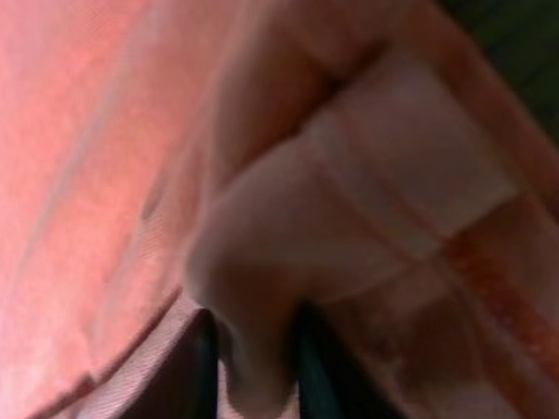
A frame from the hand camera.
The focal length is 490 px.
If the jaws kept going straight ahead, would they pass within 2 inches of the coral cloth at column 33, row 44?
Nope.
